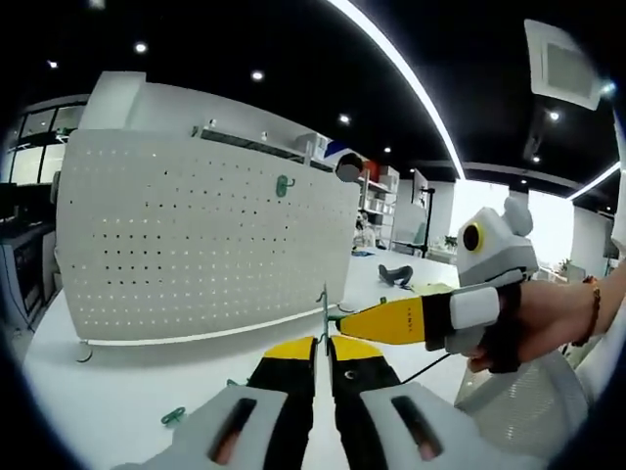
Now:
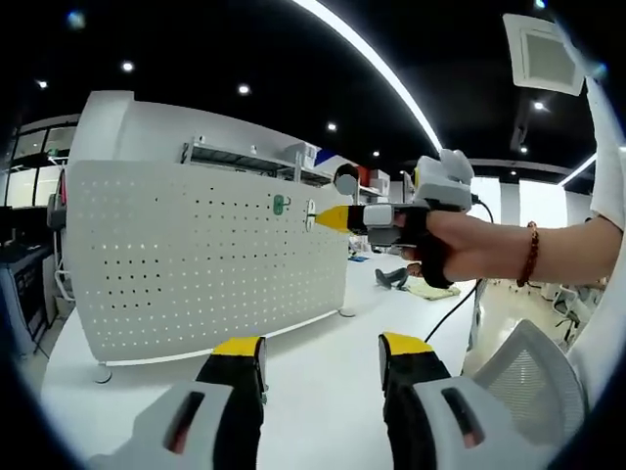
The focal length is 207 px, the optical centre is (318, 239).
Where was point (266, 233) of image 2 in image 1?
[268, 216]
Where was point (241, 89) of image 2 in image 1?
[255, 75]
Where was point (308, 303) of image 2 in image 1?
[306, 294]
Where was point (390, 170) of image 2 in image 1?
[400, 168]
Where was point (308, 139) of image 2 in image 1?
[319, 130]
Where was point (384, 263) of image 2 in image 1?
[389, 260]
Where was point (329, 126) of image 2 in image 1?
[341, 118]
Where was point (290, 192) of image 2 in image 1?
[294, 173]
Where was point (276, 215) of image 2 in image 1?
[279, 197]
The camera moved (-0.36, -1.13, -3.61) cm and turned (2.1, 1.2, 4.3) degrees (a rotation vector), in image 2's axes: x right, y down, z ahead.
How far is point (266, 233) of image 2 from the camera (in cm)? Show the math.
In image 1: (268, 216)
Lens distortion: small
Without the rotation = (268, 216) rotated by (-2.1, -1.2, -4.3) degrees = (262, 228)
Shift in y = 228 − 233 = -5 px, too small to triangulate
Depth ≈ 43.7 cm
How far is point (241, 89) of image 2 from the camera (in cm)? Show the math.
In image 1: (255, 75)
Lens distortion: too large to triangulate
Depth ≈ 193.5 cm
